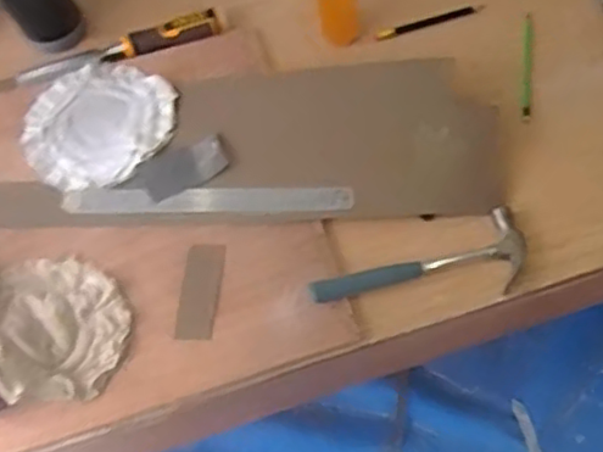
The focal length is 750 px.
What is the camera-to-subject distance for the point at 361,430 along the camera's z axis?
134.8cm

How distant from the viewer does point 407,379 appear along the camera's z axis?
1363mm

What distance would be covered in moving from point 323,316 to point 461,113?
0.994 ft

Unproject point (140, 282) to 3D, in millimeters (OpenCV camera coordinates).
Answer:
(-176, 64, 870)

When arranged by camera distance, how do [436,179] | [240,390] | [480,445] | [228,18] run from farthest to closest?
[480,445] → [228,18] → [436,179] → [240,390]

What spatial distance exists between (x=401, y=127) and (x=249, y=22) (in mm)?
256

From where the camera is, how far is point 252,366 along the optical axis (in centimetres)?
81.9

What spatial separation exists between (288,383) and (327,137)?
30.3 cm

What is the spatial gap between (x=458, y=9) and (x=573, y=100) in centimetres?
20.0

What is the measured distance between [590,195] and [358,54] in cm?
35.5

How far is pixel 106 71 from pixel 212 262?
11.97 inches

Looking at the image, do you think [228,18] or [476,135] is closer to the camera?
[476,135]

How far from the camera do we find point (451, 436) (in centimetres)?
132.3

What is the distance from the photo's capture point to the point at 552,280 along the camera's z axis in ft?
2.734

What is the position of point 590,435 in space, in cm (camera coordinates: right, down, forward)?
(53.1, 38.6, 130.0)

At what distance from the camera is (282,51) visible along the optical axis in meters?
1.018

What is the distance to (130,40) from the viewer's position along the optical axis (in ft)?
3.336

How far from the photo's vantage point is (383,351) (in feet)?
2.833

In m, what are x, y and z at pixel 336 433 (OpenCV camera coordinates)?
(0.064, 0.378, 1.351)

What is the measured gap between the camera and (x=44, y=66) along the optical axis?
103.1 cm

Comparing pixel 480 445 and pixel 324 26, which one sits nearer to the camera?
pixel 324 26

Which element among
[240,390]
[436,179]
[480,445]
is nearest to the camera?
[240,390]

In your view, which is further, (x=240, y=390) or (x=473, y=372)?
(x=473, y=372)
